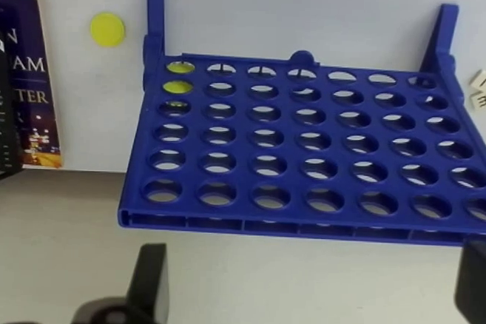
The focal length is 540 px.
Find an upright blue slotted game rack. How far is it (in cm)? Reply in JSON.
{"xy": [291, 142], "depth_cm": 39.9}
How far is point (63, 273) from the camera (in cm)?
58.0
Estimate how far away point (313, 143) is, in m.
0.415
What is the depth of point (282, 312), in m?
0.566
